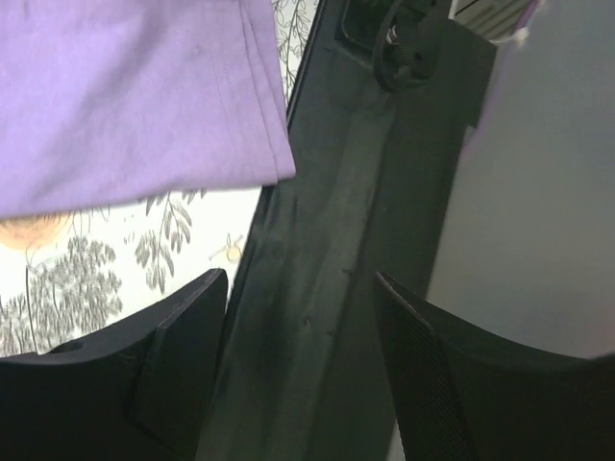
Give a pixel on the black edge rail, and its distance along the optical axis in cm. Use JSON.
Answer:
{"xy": [336, 240], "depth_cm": 22.8}

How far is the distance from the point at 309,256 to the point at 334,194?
0.134ft

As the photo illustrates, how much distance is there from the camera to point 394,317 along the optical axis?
0.366 ft

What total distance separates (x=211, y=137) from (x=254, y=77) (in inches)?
1.71

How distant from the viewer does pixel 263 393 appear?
8.40 inches

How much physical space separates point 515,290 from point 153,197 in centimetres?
24.9

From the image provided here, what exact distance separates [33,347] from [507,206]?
11.84 inches

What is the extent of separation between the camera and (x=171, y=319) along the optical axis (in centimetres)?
9.3

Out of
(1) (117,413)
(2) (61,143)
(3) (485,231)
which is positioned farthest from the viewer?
(3) (485,231)

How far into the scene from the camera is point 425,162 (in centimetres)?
24.7

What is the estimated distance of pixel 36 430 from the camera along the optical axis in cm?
5.0

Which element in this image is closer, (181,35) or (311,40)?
(181,35)

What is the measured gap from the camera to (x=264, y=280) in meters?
0.215

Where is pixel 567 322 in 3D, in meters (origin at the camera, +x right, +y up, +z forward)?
(0.193, -0.063, 0.268)

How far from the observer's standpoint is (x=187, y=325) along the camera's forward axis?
0.102 meters

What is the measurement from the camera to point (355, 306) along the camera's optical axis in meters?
0.231

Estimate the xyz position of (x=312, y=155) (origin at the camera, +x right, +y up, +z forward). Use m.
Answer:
(0.008, 0.047, 0.225)

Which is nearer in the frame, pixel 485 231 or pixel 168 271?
pixel 168 271
